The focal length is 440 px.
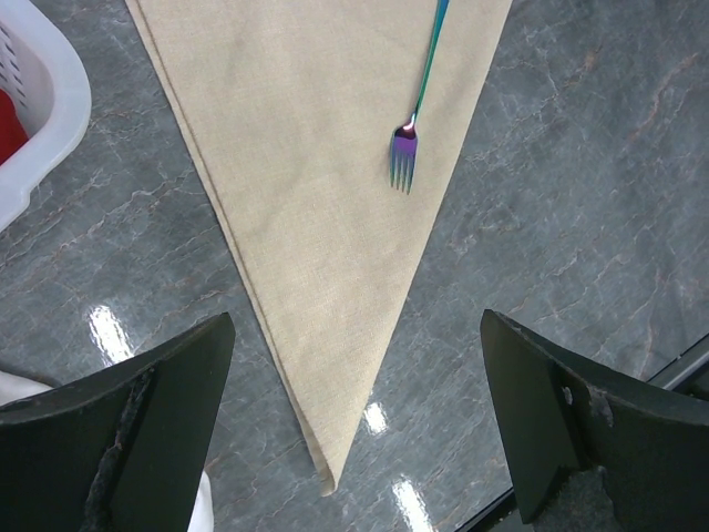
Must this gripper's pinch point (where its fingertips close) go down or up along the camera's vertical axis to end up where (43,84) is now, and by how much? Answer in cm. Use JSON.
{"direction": "up", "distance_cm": 10.2}

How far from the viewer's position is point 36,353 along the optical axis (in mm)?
271

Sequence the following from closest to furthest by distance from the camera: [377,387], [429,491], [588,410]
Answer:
1. [588,410]
2. [377,387]
3. [429,491]

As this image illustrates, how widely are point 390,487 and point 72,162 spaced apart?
0.349 m

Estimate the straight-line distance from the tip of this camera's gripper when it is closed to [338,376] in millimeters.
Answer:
204

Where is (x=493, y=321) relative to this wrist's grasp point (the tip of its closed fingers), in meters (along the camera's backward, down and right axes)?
(0.013, -0.001, 0.043)

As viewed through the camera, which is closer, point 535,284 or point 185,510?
point 185,510

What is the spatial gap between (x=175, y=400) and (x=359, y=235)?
258mm

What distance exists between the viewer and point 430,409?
38.9cm

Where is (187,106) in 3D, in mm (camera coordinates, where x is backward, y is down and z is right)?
(-297, -111, -119)

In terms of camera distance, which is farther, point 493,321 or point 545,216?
point 545,216

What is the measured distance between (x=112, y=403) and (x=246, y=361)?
0.831 ft

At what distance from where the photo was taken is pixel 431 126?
0.371m

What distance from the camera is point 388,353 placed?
370 millimetres

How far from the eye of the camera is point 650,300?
50.4 centimetres

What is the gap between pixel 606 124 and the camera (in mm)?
463

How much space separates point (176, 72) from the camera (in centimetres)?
29.4

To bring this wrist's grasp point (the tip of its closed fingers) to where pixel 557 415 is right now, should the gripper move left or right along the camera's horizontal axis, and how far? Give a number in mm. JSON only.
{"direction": "right", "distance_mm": 43}

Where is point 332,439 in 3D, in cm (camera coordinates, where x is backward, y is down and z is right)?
(-32.6, 12.9, -2.1)

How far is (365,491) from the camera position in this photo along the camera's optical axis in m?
0.367

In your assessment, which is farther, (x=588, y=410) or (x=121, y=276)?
(x=121, y=276)

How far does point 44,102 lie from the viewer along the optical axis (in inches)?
8.08

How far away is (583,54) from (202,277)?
0.434m

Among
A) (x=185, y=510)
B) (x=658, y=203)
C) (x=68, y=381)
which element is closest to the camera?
(x=185, y=510)

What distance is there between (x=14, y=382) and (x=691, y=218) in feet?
2.244

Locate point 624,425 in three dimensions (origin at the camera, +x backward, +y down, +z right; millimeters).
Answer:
(-68, 25, 42)

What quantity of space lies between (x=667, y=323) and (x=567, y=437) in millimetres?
542
